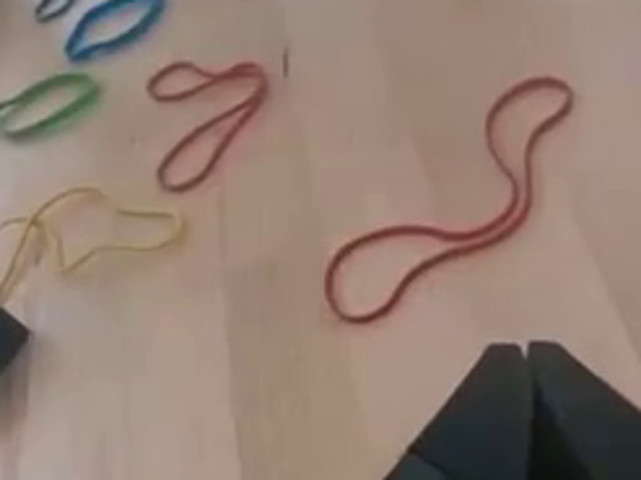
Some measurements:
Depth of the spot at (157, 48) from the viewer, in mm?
About 496 millimeters.
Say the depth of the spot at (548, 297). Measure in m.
I'd say 0.286 meters.
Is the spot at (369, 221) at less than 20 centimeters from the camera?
no
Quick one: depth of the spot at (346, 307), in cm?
About 32.3 centimeters from the camera.
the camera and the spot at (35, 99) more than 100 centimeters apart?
no
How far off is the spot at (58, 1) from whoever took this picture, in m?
0.580 meters, roughly.
